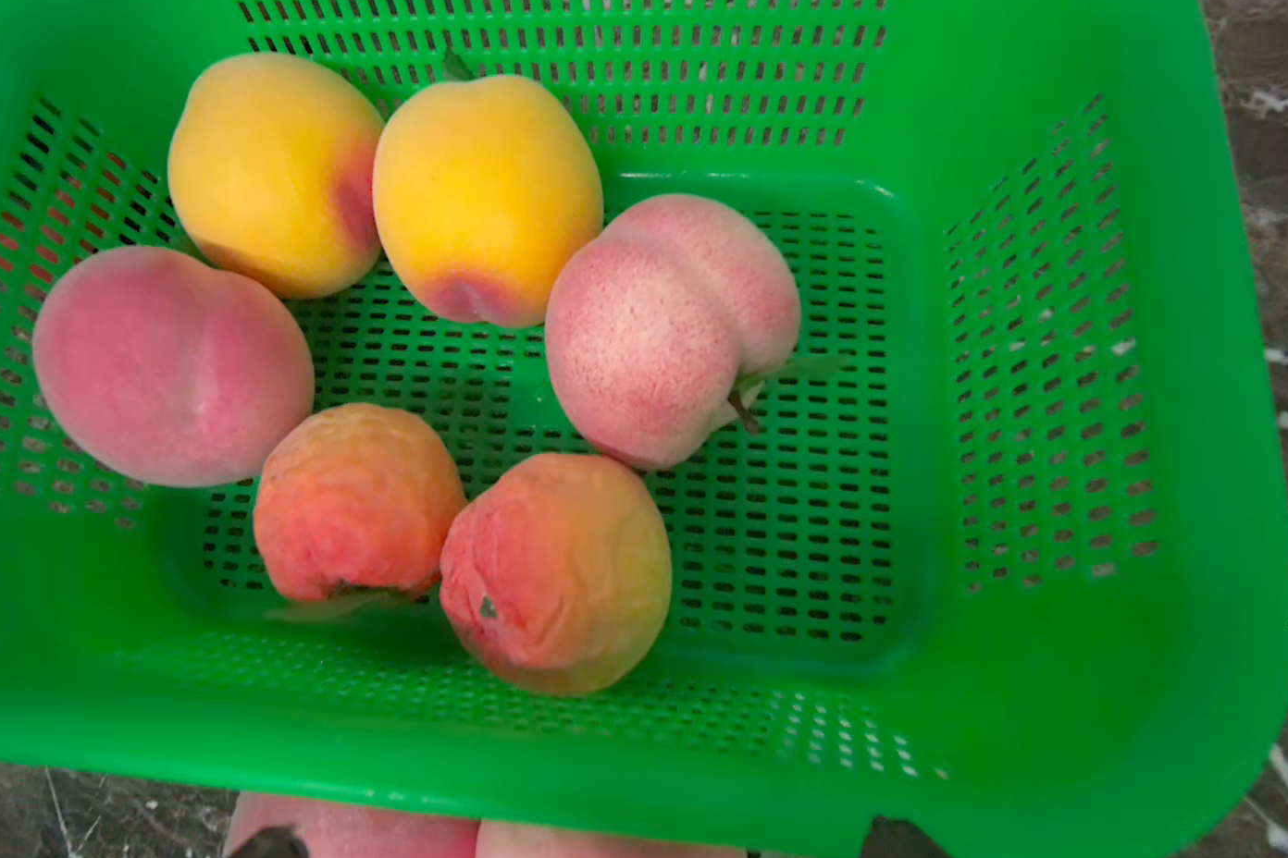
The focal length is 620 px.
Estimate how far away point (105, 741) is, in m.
0.149
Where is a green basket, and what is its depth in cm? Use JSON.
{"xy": [979, 638], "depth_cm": 20.2}
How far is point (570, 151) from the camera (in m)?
0.209
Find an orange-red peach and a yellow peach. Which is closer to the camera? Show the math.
Orange-red peach: pixel (362, 492), depth ≈ 18.7 cm
Yellow peach: pixel (276, 133), depth ≈ 21.2 cm
Compare the depths: 18.7 < 21.2
Closer: orange-red peach
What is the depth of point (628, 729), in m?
0.158
